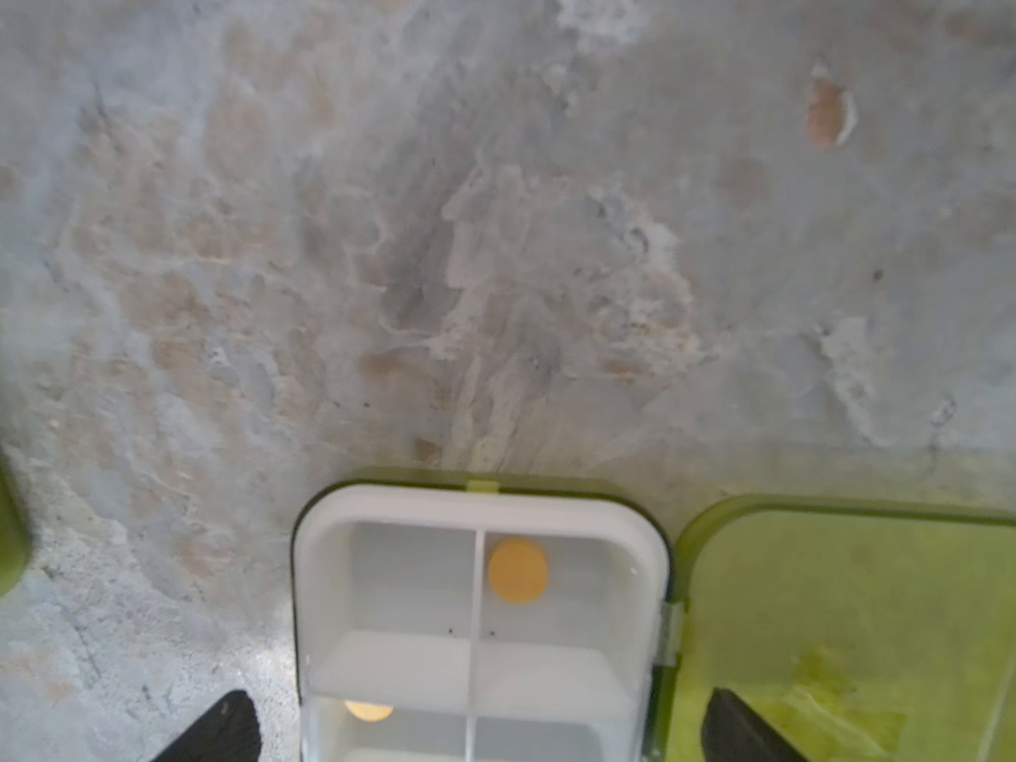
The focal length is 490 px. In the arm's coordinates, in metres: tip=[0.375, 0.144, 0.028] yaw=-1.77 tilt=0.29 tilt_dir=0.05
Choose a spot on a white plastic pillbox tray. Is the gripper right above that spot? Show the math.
White plastic pillbox tray: pixel (501, 756)
Where the gripper would land: (479, 663)
Gap right in the image ≈ 0.005 m
Gap up in the image ≈ -0.023 m
Image right, in the arm's axes = (cos(yaw), sin(yaw)) = (cos(-1.77), sin(-1.77)) = (-0.198, -0.980)
Image up, in the arm's axes = (-sin(yaw), cos(yaw)) = (0.980, -0.198)
Move = gap right · image right + gap up · image up = 0.005 · (-0.198, -0.980) + (-0.023) · (0.980, -0.198) = (-0.024, 0.000) m
Goal = tip + move = (0.375, 0.144) + (-0.024, 0.000) = (0.351, 0.144) m
Length of the move = √((-0.024)² + 0.000²) = 0.024 m
Lined up (within 0.02 m)? 0.024 ≥ 0.02, so no
